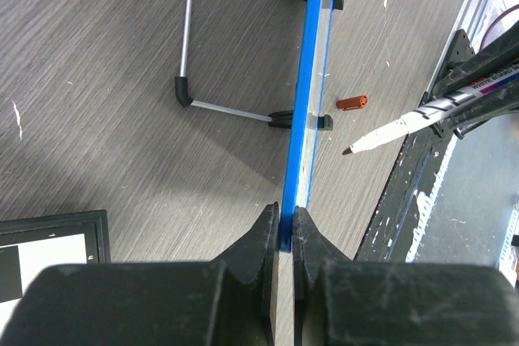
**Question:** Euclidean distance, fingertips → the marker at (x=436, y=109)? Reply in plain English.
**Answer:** Something like 0.088 m.

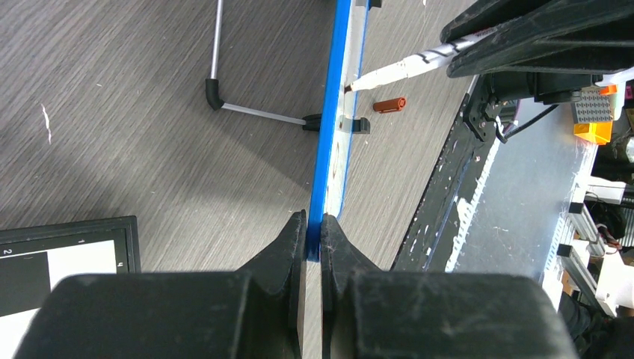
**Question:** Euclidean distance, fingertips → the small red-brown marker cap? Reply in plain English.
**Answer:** Something like 0.259 m.

